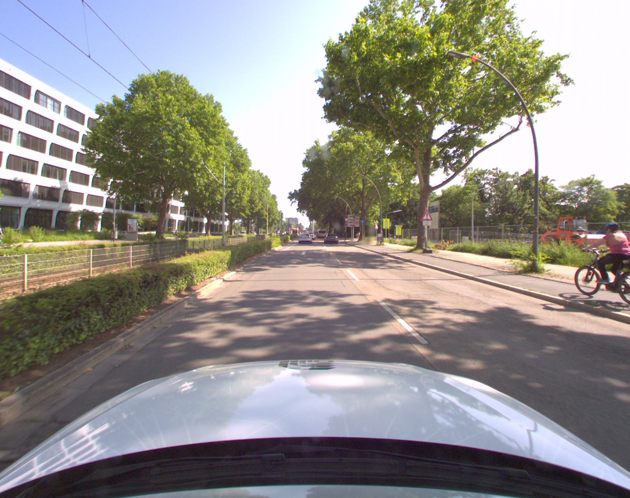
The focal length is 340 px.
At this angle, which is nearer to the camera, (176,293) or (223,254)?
(176,293)

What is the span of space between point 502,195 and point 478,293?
46.0 metres

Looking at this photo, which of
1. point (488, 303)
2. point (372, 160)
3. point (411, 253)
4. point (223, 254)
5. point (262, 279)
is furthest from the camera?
point (372, 160)

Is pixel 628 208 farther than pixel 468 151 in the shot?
Yes

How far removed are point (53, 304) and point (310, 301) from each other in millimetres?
4477

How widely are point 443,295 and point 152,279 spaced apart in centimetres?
649

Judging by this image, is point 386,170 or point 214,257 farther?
point 386,170

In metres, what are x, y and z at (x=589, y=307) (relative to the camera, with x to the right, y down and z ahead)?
(5.76, 1.19, 7.41)

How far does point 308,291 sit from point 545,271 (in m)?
9.64

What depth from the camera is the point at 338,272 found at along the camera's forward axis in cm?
1245

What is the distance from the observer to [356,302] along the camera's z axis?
23.7 ft

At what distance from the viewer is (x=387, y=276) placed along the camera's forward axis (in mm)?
11597

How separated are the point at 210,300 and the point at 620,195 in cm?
7004

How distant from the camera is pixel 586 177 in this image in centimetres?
5299

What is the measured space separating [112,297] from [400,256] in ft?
59.6

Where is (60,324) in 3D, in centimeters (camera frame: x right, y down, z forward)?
(-305, 89, 396)

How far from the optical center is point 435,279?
448 inches

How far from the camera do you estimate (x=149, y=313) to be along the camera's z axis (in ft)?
19.8

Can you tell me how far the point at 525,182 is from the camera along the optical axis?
5129cm

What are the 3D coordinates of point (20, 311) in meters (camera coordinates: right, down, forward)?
(-3.08, 0.65, 3.44)

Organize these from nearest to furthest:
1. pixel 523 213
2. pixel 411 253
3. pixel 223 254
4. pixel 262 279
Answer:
pixel 262 279 < pixel 223 254 < pixel 411 253 < pixel 523 213

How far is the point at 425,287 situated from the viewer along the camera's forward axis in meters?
9.55

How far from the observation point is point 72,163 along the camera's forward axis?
55443mm
